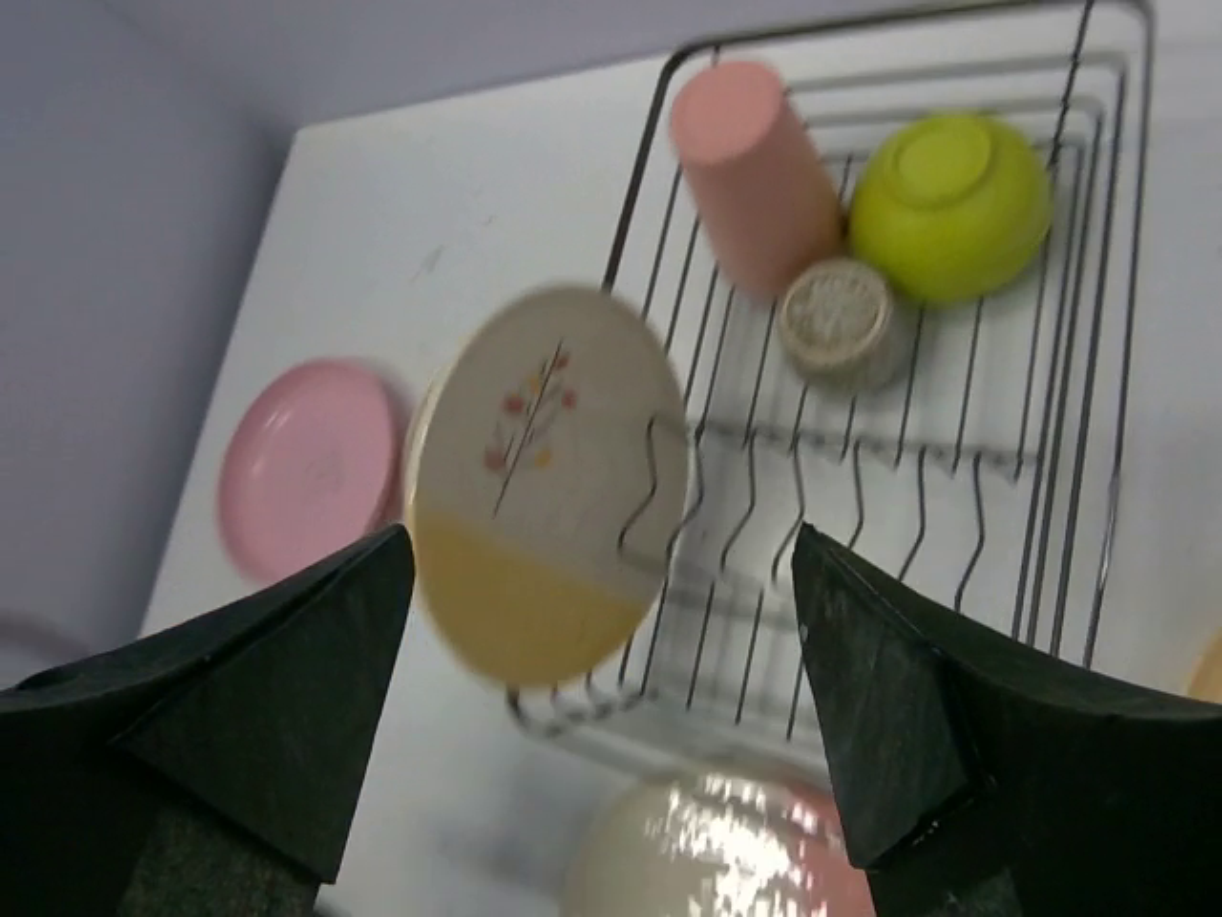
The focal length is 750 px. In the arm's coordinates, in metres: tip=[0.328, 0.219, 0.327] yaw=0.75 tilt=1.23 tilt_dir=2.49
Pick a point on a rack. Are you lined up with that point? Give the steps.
Rack: at (969, 478)
Where the gripper would land if lowered vertically: (870, 647)
Offset right in the image ≈ 0.063 m
Offset up in the image ≈ 0.089 m
Image right, in the arm's axes = (cos(yaw), sin(yaw)) = (cos(0.75), sin(0.75)) = (0.732, 0.682)
Image up, in the arm's axes = (-sin(yaw), cos(yaw)) = (-0.682, 0.732)
Move = offset right × image right + offset up × image up = 0.063 × (0.732, 0.682) + 0.089 × (-0.682, 0.732) = (-0.015, 0.108) m
New position = tip + move = (0.328, 0.219) + (-0.015, 0.108) = (0.313, 0.327) m
Length of the move = √((-0.015)² + 0.108²) = 0.109 m
Lined up (within 0.02 m)? 0.109 ≥ 0.02, so no
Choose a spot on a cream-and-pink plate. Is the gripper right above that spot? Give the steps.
Cream-and-pink plate: at (545, 469)
Where the gripper would land if lowered vertically: (870, 647)
Offset right in the image ≈ -0.114 m
Offset up in the image ≈ 0.075 m
Image right, in the arm's axes = (cos(yaw), sin(yaw)) = (cos(0.75), sin(0.75)) = (0.732, 0.682)
Image up, in the arm's axes = (-sin(yaw), cos(yaw)) = (-0.682, 0.732)
Move = offset right × image right + offset up × image up = -0.114 × (0.732, 0.682) + 0.075 × (-0.682, 0.732) = (-0.135, -0.023) m
New position = tip + move = (0.328, 0.219) + (-0.135, -0.023) = (0.193, 0.196) m
Length of the move = √((-0.135)² + (-0.023)²) = 0.137 m
Lined up (within 0.02 m)? 0.137 ≥ 0.02, so no
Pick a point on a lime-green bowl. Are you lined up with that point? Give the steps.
Lime-green bowl: at (951, 201)
Where the gripper would land if lowered vertically: (870, 647)
Offset right in the image ≈ 0.076 m
Offset up in the image ≈ 0.219 m
Image right, in the arm's axes = (cos(yaw), sin(yaw)) = (cos(0.75), sin(0.75)) = (0.732, 0.682)
Image up, in the arm's axes = (-sin(yaw), cos(yaw)) = (-0.682, 0.732)
Move = offset right × image right + offset up × image up = 0.076 × (0.732, 0.682) + 0.219 × (-0.682, 0.732) = (-0.094, 0.212) m
New position = tip + move = (0.328, 0.219) + (-0.094, 0.212) = (0.234, 0.431) m
Length of the move = √((-0.094)² + 0.212²) = 0.232 m
Lined up (within 0.02 m)? 0.232 ≥ 0.02, so no
